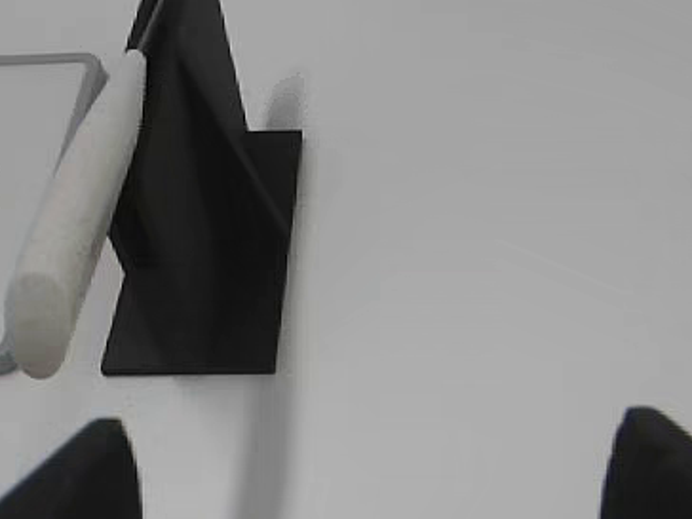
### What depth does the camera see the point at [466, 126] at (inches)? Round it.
20 in

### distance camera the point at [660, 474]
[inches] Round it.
4 in

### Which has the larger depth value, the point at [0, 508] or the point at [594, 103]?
the point at [594, 103]

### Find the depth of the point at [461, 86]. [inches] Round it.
21 in

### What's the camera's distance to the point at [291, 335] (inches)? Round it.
17 in

